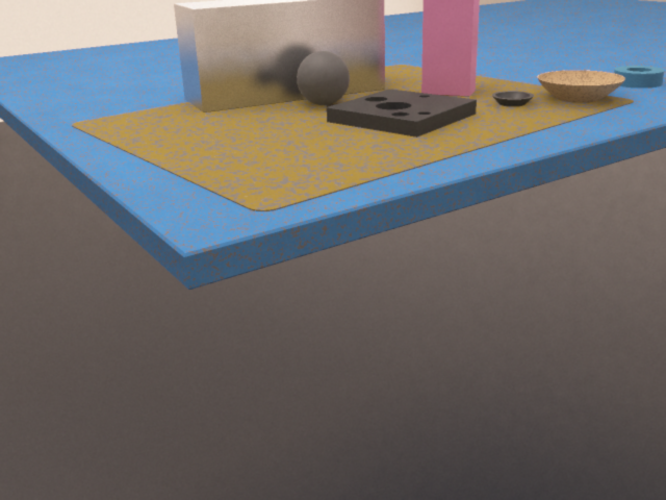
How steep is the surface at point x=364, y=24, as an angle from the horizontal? roughly 90 deg
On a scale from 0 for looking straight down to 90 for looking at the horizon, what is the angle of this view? roughly 66 deg
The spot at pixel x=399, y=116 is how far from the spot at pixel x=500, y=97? roughly 17.5 cm
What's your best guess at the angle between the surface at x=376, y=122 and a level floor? roughly 90 deg
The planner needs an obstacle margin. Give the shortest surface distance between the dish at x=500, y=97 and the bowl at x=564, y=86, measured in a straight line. roughly 1.8 cm
